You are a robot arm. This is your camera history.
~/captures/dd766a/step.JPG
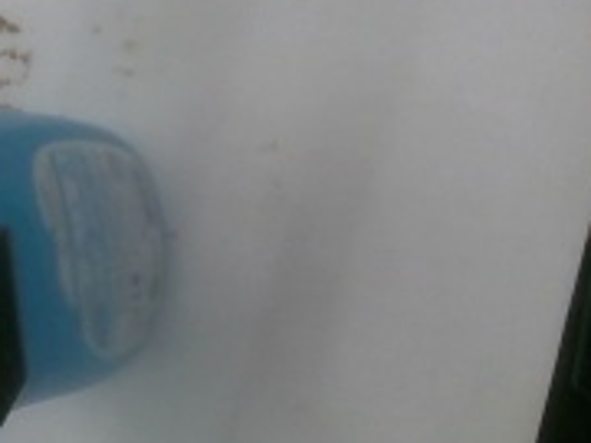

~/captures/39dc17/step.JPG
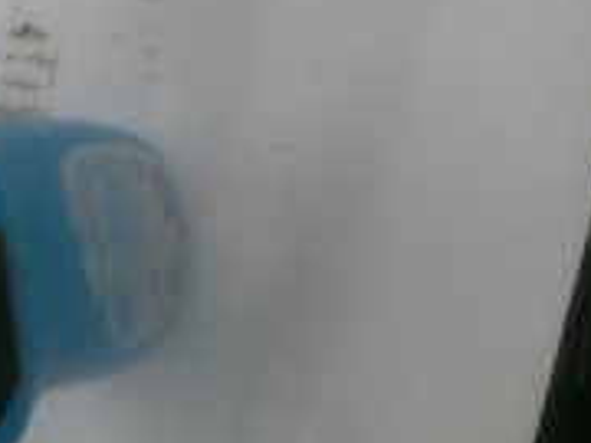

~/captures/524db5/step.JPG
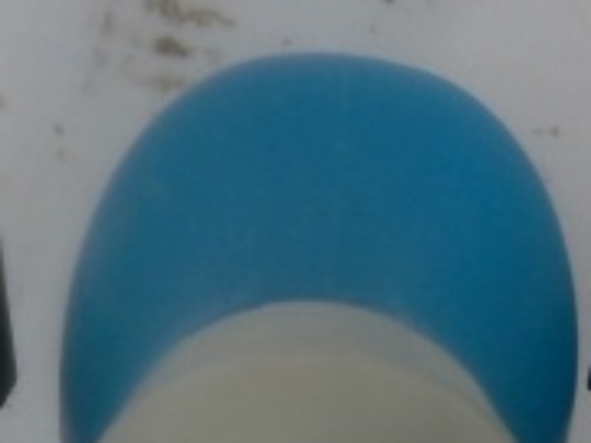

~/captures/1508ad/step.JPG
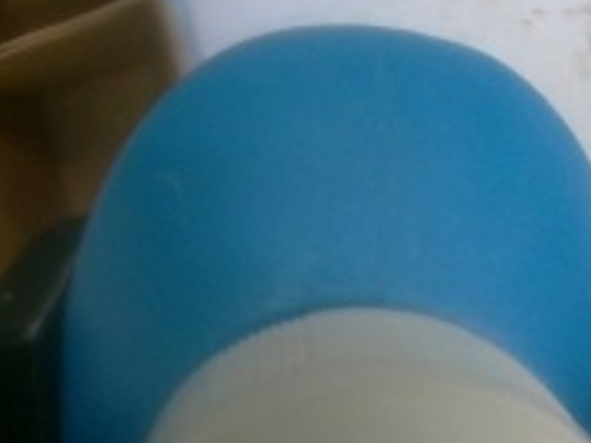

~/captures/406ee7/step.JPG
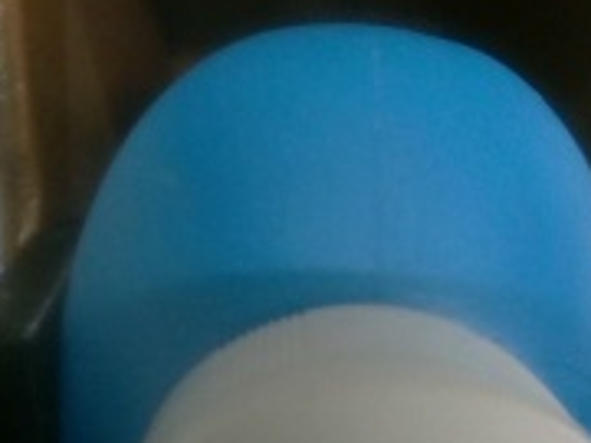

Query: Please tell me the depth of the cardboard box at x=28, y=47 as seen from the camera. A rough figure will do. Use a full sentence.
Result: Relative to the camera, the cardboard box at x=28, y=47 sits at a depth of 9 centimetres.
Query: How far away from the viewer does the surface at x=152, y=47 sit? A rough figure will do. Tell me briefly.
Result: The surface at x=152, y=47 sits 20 centimetres from the camera.
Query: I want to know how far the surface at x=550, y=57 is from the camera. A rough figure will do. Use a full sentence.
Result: Measured from the camera, the surface at x=550, y=57 is 16 centimetres away.
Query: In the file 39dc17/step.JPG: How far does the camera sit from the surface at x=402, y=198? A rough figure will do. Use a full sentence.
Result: From where the picture was taken, the surface at x=402, y=198 is about 29 centimetres away.
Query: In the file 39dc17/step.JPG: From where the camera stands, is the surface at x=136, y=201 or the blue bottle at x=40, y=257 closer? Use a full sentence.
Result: In the depth comparison of the surface at x=136, y=201 and the blue bottle at x=40, y=257, the closer one is the blue bottle at x=40, y=257.
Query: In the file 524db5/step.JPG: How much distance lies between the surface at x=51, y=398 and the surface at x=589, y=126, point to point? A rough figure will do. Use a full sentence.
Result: The straight-line distance between the surface at x=51, y=398 and the surface at x=589, y=126 is 20 centimetres.
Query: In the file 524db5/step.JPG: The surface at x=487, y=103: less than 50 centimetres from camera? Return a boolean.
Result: true
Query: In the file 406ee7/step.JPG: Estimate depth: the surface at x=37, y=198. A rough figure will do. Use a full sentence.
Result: From where the picture was taken, the surface at x=37, y=198 is about 8 centimetres away.
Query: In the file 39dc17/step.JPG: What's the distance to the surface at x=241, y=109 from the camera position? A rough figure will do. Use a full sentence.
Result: Relative to the camera, the surface at x=241, y=109 sits at a depth of 29 centimetres.
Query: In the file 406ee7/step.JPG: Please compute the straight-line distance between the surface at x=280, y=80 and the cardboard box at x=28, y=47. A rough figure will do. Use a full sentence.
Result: The Euclidean distance from the surface at x=280, y=80 to the cardboard box at x=28, y=47 measures 3 centimetres.
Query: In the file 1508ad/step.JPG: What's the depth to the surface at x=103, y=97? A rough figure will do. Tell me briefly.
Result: The surface at x=103, y=97 sits 39 centimetres from the camera.
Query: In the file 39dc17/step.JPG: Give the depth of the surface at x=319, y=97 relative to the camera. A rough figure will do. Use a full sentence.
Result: The z-distance from the camera to the surface at x=319, y=97 is 29 centimetres.
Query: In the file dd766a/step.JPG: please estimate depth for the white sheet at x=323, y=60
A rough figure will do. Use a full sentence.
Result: From the lens, the white sheet at x=323, y=60 is about 27 centimetres away.
